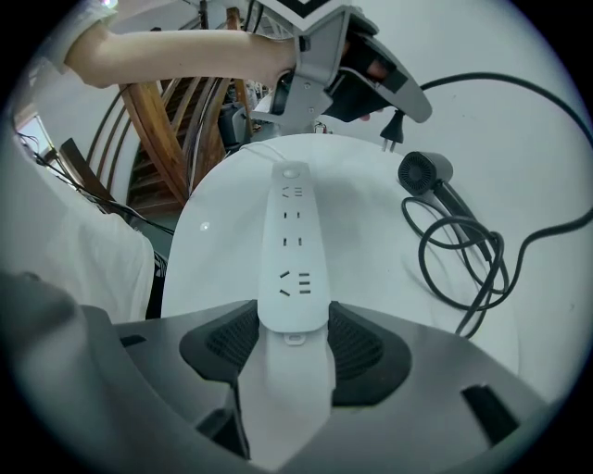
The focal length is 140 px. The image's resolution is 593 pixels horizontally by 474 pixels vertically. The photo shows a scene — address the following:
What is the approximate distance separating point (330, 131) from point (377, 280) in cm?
173.6

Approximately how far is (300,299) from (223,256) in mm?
101

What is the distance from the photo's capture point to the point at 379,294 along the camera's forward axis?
0.390 ft

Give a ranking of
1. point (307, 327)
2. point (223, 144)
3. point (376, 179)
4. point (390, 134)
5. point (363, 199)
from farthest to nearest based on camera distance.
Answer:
1. point (223, 144)
2. point (376, 179)
3. point (363, 199)
4. point (390, 134)
5. point (307, 327)

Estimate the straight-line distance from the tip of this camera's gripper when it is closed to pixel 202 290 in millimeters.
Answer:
93

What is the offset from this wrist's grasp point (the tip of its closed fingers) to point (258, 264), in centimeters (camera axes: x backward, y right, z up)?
(-3.4, -3.2, 2.4)

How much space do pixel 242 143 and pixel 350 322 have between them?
253.3 cm

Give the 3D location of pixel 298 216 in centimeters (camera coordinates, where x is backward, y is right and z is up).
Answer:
(-12.4, 0.2, 1.8)

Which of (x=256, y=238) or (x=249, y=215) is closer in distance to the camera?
(x=256, y=238)

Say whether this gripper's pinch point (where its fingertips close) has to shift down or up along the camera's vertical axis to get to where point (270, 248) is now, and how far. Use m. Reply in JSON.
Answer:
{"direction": "up", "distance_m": 0.043}

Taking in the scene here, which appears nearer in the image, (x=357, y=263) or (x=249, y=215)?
(x=357, y=263)

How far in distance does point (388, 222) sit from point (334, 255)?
0.095 m

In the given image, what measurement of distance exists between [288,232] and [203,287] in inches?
4.24

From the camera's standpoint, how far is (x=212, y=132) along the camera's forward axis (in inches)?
51.75

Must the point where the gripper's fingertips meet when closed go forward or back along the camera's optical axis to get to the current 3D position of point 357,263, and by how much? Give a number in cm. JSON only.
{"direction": "forward", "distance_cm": 3.2}

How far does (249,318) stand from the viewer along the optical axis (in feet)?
0.277

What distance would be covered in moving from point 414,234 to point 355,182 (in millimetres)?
120

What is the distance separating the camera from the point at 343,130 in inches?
38.54

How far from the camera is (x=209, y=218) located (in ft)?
0.588

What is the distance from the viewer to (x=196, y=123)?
998 millimetres

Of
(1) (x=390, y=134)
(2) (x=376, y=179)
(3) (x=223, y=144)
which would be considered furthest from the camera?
(3) (x=223, y=144)

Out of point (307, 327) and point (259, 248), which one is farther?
point (259, 248)

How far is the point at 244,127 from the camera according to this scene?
1878mm

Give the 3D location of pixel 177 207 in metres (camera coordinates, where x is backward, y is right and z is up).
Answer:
(-1.214, -1.272, 0.307)

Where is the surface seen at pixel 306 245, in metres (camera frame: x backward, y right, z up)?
(-0.112, 0.007, -0.007)

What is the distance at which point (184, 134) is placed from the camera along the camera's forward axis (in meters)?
0.926

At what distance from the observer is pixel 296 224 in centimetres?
11.9
